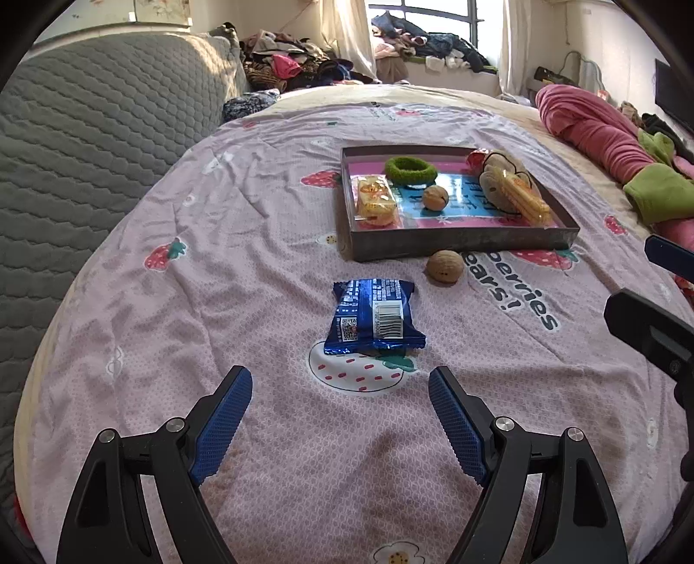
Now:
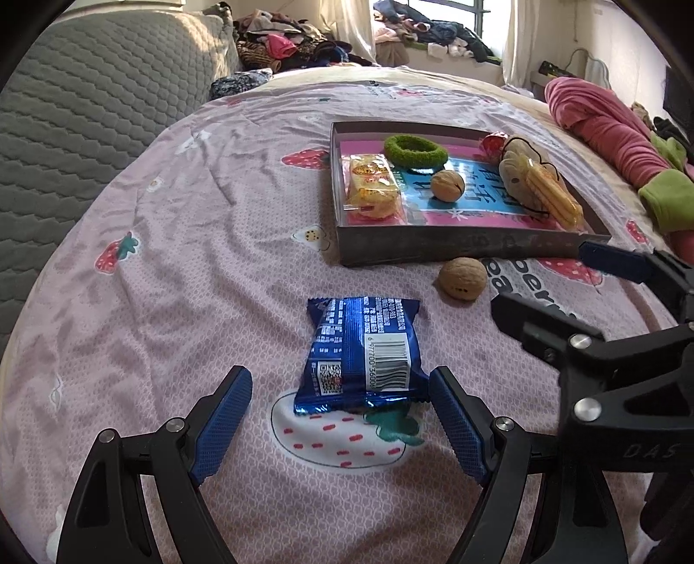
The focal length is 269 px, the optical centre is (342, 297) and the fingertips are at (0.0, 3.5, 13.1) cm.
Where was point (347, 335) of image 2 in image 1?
[361, 302]
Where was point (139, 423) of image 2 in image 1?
[200, 376]
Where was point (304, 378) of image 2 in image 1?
[331, 329]
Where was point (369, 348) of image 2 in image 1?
[376, 309]
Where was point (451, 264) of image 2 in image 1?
[435, 255]
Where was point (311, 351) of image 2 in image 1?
[336, 311]
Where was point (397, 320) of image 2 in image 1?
[395, 293]
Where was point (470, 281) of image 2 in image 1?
[449, 266]
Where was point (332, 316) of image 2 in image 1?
[351, 290]
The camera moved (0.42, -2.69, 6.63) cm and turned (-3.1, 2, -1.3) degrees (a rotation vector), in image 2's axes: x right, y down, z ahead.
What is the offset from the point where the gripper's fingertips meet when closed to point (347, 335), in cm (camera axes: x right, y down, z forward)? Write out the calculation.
In image 1: (361, 302)
Lens distortion: small
With the camera's turn undone = (361, 302) rotated by (3.1, -2, 1.3) degrees = (352, 288)
Parallax in y = 288 - 335 = -47 px
Pixels from centre = 288 - 297 = -9 px
Depth = (focal length · move down - pixels from centre · move ahead) / parallax = (269 · (-2.69) - (-9) · 6.63) / (-47) = (-723.61 - (-59.67)) / (-47) = -663.94 / (-47) = 14.1 cm
Right of the camera = (x - centre x) · depth / focal length = (347 - 342) · 14.1 / 269 = 0.3 cm
Down from the camera = (y - centre y) · depth / focal length = (335 - 297) · 14.1 / 269 = 2.0 cm
Offset = (right, down, depth) - fingertips = (0.3, 2.0, 14.1) - (0.0, 3.5, 13.1) = (0.3, -1.5, 1.0) cm
Between the fingers? maybe
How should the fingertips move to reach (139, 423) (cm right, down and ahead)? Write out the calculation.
In image 1: (200, 376)
Lens distortion: too large to triangulate
Depth by eye ≈ 11.4 cm
Right of the camera ≈ -12.3 cm
Down from the camera ≈ 7.6 cm
Offset = (right, down, depth) - fingertips = (-12.3, 7.6, 11.4) - (0.0, 3.5, 13.1) = (-12.3, 4.1, -1.7) cm
Between the fingers? no
